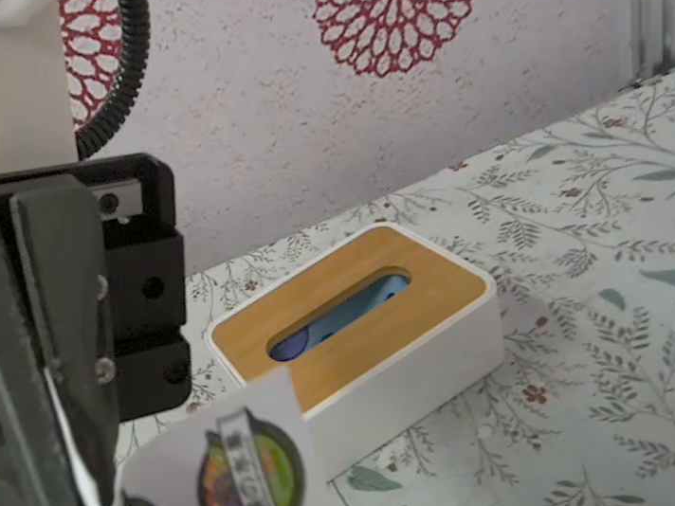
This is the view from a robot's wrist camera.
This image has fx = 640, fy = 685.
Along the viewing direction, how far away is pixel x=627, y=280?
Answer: 554 millimeters or so.
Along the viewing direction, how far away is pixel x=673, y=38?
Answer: 805 millimeters or so.
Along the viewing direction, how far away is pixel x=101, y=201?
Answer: 148 millimeters or so.
